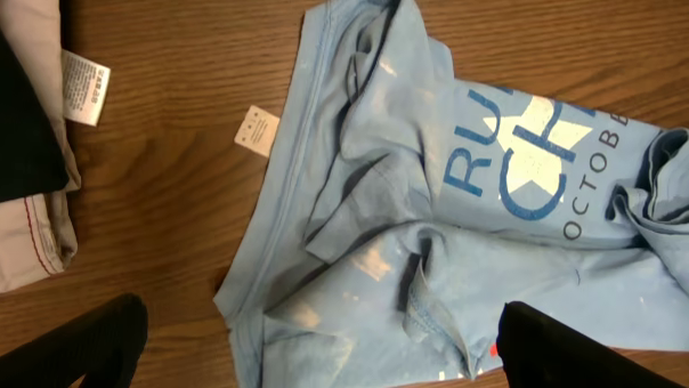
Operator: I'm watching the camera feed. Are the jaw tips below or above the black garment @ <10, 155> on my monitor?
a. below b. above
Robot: a
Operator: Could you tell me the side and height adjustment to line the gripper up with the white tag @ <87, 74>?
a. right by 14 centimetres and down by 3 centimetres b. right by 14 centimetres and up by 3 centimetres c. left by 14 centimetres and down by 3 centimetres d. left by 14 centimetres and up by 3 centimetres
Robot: d
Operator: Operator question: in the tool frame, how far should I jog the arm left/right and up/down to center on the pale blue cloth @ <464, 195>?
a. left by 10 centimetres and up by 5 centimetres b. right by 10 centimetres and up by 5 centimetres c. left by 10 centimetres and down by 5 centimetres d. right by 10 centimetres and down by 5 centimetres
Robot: d
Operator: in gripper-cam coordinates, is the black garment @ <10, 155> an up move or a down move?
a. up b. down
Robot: a
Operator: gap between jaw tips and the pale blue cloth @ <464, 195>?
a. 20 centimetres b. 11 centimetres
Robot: a
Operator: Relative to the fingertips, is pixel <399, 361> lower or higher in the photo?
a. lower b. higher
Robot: a
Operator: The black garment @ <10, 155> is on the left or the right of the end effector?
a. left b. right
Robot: a
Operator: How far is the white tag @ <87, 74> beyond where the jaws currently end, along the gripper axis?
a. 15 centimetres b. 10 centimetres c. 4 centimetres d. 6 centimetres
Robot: a
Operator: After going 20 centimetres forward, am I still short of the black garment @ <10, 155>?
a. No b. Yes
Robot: a
